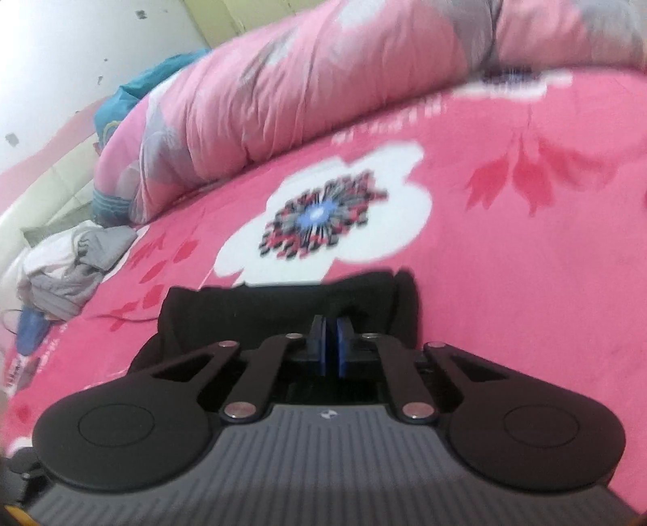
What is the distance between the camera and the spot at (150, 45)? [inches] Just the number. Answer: 53.1
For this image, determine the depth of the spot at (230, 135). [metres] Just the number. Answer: 0.470
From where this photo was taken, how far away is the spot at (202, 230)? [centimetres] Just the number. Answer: 43.5
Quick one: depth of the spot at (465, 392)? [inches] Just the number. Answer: 2.4
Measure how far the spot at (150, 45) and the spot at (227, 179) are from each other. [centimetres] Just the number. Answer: 171.8
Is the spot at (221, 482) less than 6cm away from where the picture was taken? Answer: yes
